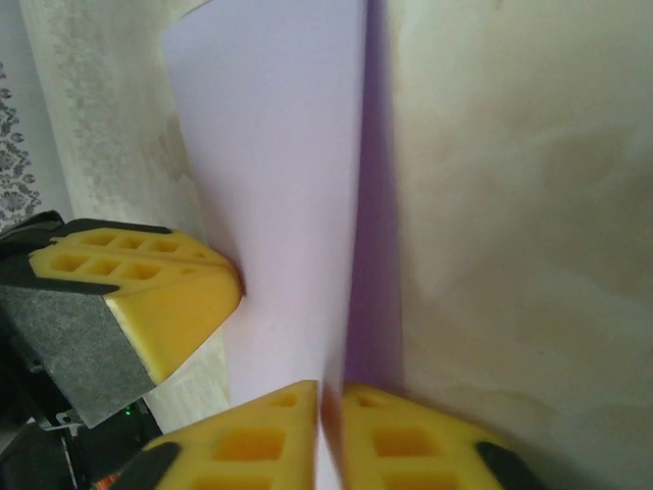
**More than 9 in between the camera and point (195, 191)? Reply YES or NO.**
NO

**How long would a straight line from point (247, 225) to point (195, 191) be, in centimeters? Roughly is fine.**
4 cm

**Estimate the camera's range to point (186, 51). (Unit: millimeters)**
136 mm

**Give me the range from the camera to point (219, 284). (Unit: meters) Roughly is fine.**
0.13 m

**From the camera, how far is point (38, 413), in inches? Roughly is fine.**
5 in

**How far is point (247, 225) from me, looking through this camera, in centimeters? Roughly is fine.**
13 cm

